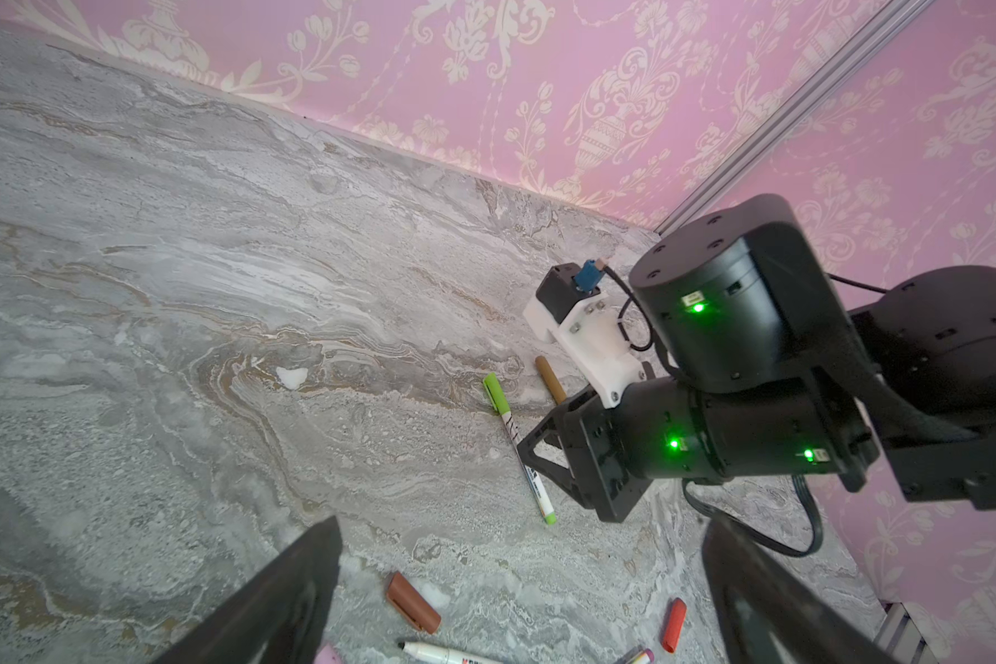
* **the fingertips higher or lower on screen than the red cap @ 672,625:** Higher.
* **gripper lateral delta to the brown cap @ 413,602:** 70 mm to the left.
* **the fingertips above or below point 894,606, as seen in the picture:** Above.
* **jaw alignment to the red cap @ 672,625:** 136 mm to the right, 290 mm down.
